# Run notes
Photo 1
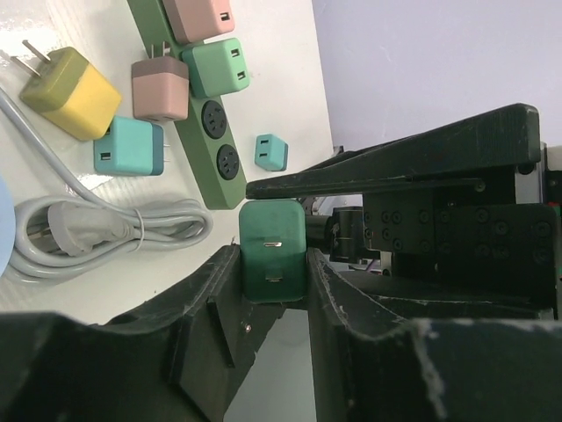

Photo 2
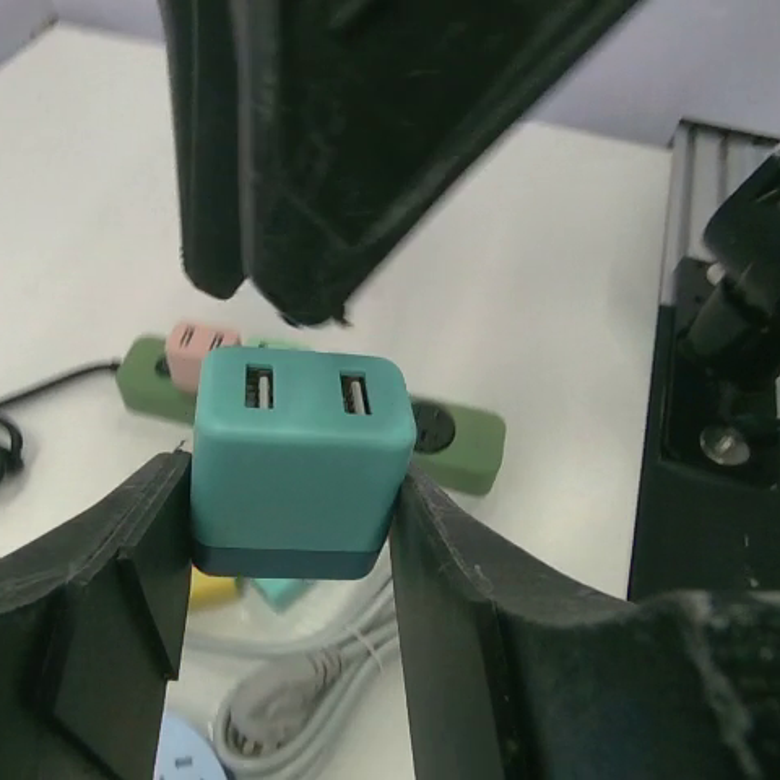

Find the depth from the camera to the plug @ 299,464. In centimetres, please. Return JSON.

{"result_cm": 11.1}

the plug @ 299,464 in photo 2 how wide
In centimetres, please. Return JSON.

{"result_cm": 3.8}

